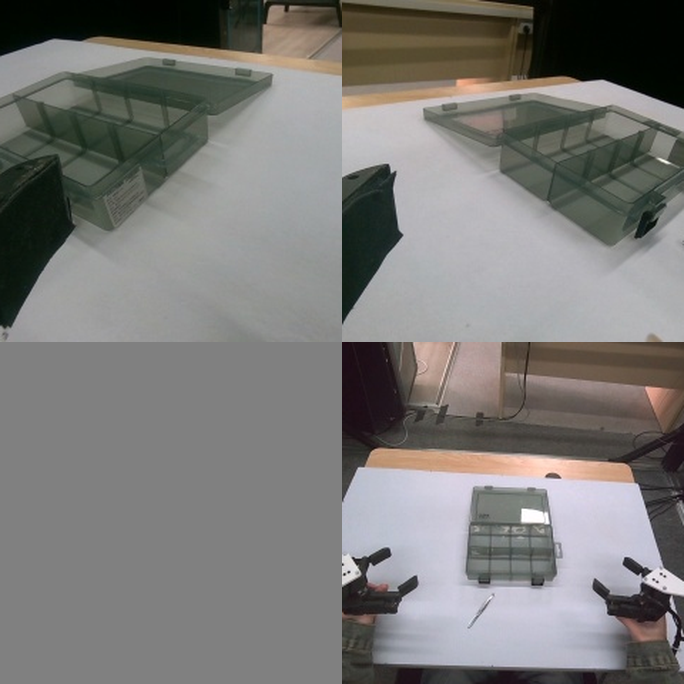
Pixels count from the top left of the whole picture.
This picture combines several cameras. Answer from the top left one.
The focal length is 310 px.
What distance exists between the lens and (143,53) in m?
0.535

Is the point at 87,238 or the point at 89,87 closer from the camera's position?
the point at 87,238

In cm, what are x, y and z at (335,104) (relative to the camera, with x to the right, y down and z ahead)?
(16.6, -6.7, 29.9)

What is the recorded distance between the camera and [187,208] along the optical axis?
0.706 ft

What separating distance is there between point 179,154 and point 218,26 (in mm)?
1411

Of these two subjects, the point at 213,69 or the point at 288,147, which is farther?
the point at 213,69

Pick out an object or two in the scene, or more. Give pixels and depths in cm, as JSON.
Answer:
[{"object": "box", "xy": [82, 140], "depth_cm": 29.1}]

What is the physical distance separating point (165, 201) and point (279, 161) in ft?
0.316

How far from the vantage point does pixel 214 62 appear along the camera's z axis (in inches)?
17.83

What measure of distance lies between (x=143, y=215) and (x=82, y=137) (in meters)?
0.112

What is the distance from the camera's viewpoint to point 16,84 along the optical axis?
0.481 m

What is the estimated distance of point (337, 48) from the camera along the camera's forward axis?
1940 mm

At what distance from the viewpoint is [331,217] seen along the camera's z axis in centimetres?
18.7

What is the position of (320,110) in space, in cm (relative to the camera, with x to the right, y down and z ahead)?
(14.7, -6.0, 29.4)

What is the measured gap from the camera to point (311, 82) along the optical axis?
35.0 cm

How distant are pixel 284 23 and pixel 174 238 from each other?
9.617ft

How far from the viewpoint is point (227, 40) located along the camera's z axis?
1545mm

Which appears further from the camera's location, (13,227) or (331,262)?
(331,262)
